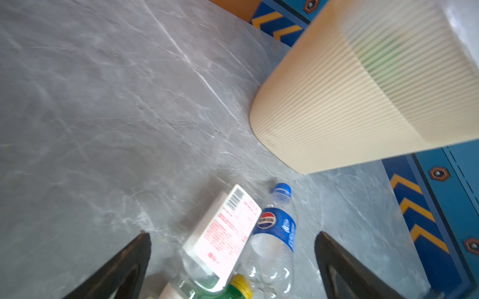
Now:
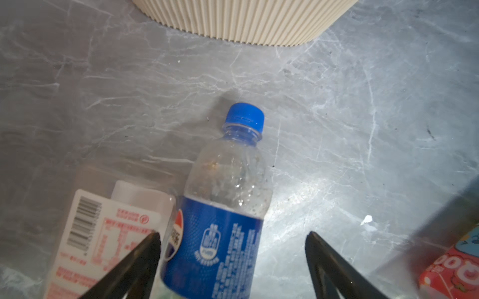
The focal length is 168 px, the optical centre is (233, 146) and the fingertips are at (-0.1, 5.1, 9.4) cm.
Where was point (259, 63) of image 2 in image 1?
[286, 172]
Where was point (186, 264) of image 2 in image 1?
[279, 229]
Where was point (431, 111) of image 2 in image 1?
[341, 226]
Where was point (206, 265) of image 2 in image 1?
[286, 232]
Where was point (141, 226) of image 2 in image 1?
[254, 211]
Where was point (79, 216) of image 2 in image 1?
[234, 195]
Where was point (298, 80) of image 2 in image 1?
[298, 186]
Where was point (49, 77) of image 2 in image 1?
[211, 132]
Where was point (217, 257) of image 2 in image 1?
[289, 231]
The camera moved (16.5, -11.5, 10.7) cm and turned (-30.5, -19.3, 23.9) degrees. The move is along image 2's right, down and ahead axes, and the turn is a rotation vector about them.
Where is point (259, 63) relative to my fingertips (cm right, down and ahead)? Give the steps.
Same point in image 1: (286, 172)
Lens distortion: small
With the camera's turn undone = (286, 172) rotated by (30.5, 19.3, -23.9) degrees = (356, 28)
Shift in x = 356 − 259 = 97 px
Pixels from centre = 356 − 233 = 123 px
Depth = (focal length × move right − pixels from centre × move ahead) ÷ shift = (168 × 16.5 − 123 × 10.7) ÷ 97 = (2772 − 1316.1) ÷ 97 = 1455.9 ÷ 97 = 15.0 cm
Right of the camera ≈ 2.3 cm
Down from the camera ≈ -6.9 cm
From the fingertips = (right, down, depth) − fingertips = (2.3, -6.9, 15.0) − (-0.1, 5.1, 9.4) = (2.4, -12.0, 5.6) cm
Between the fingers? no
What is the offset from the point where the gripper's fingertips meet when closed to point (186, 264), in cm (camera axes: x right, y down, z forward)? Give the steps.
Same point in image 1: (279, 229)
Lens distortion: small
With the camera's turn undone = (279, 229) rotated by (30.5, 19.3, -23.9) degrees = (357, 101)
Shift in x = 357 − 186 = 171 px
Pixels from centre = 357 − 233 = 124 px
Depth = (focal length × move right − pixels from centre × move ahead) ÷ shift = (168 × 16.5 − 124 × 10.7) ÷ 171 = (2772 − 1326.8) ÷ 171 = 1445.2 ÷ 171 = 8.5 cm
Right of the camera ≈ -2.4 cm
Down from the camera ≈ 5.7 cm
From the fingertips = (right, down, depth) − fingertips = (-2.4, 5.7, 8.5) − (-0.1, 5.1, 9.4) = (-2.3, 0.6, -0.9) cm
Between the fingers? maybe
